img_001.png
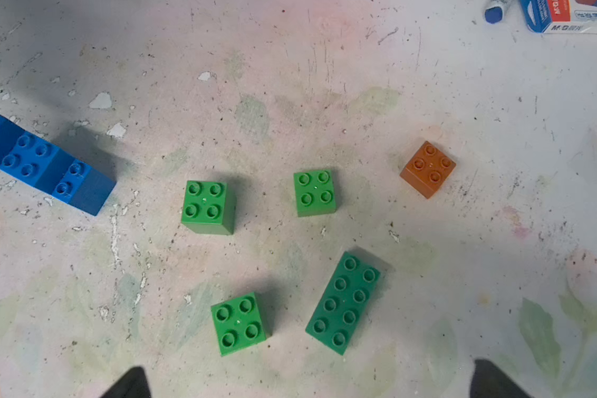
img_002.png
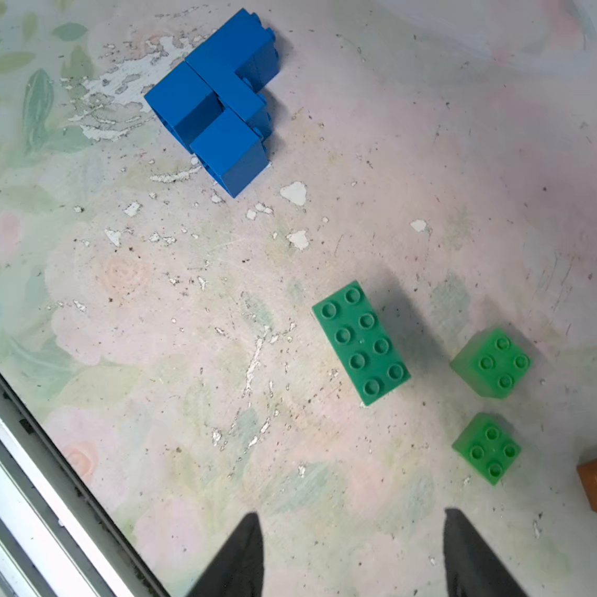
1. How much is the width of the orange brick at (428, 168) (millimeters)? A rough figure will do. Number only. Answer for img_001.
31
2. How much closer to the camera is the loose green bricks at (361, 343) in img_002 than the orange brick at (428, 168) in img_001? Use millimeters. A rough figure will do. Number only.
84
